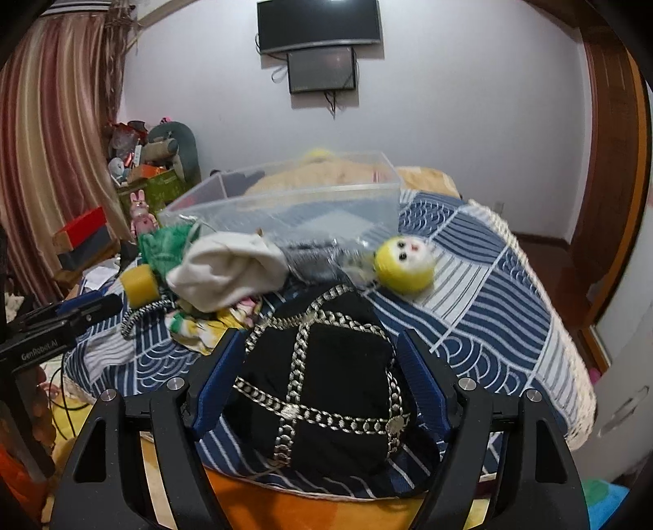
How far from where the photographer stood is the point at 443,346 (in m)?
0.150

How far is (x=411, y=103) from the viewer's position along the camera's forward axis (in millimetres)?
1208

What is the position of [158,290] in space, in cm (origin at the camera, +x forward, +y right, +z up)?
(21.9, -16.4, -2.0)

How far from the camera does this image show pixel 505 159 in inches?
49.02

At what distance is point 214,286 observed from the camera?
0.574 ft

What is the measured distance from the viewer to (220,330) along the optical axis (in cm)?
17.2

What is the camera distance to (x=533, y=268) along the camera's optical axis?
1.270m

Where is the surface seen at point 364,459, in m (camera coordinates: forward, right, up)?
(0.089, 0.020, -0.085)

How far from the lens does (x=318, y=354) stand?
0.387 feet

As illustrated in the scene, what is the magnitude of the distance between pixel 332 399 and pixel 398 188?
17.4 cm

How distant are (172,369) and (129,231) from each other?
1.849 meters

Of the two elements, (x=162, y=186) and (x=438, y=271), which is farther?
(x=162, y=186)

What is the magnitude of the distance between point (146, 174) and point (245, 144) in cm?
69.9

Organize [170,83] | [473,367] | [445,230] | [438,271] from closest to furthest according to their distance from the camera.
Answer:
1. [473,367]
2. [438,271]
3. [445,230]
4. [170,83]

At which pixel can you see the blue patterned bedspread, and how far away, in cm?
(489, 285), 17.5 cm

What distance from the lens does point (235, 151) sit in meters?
1.555

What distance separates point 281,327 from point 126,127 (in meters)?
2.188

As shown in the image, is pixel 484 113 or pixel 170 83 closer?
pixel 484 113
